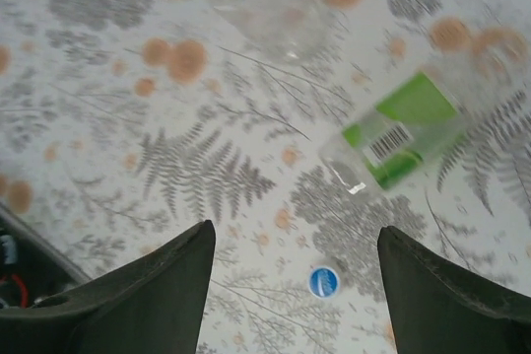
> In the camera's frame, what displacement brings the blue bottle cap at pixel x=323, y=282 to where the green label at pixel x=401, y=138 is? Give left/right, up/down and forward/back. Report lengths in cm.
right: 5.1cm, up: 11.4cm, back: 5.3cm
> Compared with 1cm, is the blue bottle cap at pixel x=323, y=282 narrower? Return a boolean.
false
